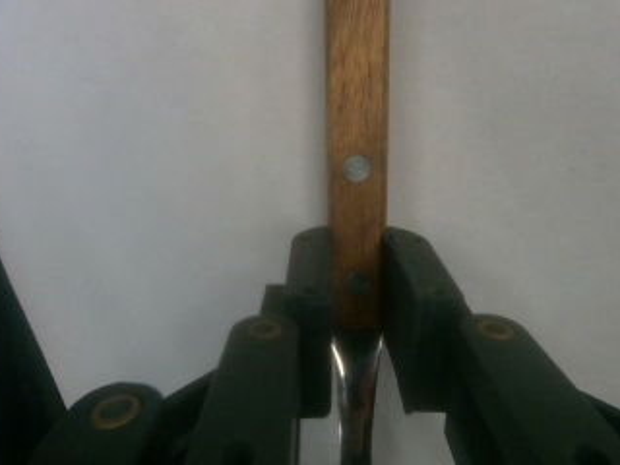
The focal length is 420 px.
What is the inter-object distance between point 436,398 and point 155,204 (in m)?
0.087

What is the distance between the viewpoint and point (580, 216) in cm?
11.0

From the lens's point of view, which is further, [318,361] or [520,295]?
[520,295]

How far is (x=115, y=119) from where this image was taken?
11.8 centimetres

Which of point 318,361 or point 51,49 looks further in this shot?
point 51,49

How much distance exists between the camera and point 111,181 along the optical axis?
0.118 m

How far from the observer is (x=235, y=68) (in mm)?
116

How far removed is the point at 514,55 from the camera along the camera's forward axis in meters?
0.112

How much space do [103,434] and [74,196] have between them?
0.086m

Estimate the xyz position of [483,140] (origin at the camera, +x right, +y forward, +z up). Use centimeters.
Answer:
(4.7, 11.2, 2.5)

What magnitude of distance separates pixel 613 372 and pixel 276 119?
112 mm

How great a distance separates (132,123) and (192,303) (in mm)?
53

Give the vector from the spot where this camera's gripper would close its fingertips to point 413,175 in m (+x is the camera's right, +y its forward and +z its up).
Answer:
(0.017, 0.001, 0.022)

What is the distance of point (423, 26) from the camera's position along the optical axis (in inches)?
4.47

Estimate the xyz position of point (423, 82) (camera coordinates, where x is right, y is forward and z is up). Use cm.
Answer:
(3.1, 11.3, 4.1)

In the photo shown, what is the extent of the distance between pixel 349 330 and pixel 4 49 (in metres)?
0.124

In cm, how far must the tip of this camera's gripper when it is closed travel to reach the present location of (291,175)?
2.8

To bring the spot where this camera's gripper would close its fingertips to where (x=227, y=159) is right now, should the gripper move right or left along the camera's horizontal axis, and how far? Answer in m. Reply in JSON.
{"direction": "left", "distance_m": 0.034}

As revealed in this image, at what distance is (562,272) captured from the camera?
0.361 feet

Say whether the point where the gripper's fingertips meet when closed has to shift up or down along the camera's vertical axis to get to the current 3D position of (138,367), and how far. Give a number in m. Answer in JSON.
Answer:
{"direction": "down", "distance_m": 0.031}

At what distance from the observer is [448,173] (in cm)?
11.2

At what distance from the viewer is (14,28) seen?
4.75 inches

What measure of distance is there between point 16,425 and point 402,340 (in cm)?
11.3

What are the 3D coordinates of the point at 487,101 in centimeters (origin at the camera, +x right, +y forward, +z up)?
(4.8, 11.2, 3.5)
